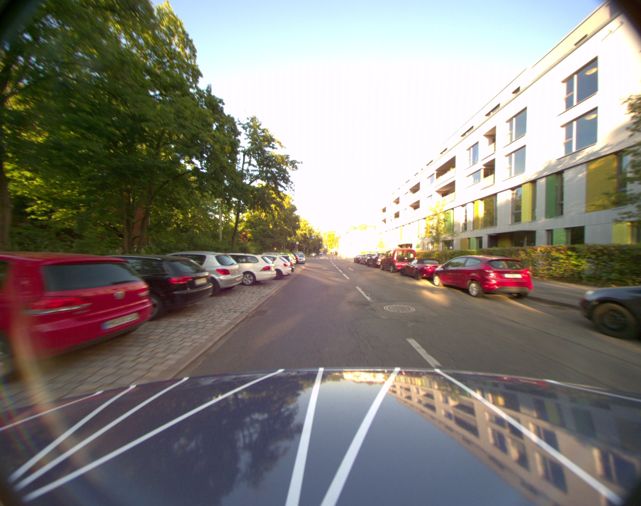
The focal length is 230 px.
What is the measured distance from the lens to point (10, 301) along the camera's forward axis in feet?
8.38

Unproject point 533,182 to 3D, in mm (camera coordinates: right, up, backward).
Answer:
(15685, 5429, -16660)

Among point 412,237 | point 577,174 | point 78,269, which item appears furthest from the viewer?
point 412,237

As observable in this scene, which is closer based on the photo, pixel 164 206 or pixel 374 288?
pixel 374 288

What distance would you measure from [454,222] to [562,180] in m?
12.0

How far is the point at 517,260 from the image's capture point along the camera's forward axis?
1301 centimetres

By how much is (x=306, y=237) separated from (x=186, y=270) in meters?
70.1

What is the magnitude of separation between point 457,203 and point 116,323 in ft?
98.3

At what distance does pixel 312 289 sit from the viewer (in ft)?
33.6

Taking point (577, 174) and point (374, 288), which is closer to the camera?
point (374, 288)

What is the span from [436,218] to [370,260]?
8.79 meters

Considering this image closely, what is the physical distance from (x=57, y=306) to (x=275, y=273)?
29.4 ft

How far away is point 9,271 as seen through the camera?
2.74 meters

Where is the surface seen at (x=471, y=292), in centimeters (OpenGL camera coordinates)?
(522, -128, -781)

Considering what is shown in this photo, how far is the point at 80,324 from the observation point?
2.87 metres

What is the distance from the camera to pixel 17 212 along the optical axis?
1517 cm

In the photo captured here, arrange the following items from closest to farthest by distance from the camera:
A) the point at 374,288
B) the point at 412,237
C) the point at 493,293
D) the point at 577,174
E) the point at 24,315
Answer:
the point at 24,315
the point at 493,293
the point at 374,288
the point at 577,174
the point at 412,237

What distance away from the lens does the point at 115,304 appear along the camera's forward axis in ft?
10.9

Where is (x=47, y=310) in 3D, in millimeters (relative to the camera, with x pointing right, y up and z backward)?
(-3203, -638, -2624)

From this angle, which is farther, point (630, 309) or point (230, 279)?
point (230, 279)

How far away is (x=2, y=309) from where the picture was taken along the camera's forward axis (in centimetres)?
252

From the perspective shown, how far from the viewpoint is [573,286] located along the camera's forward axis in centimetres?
1022

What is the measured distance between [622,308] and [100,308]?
8198mm
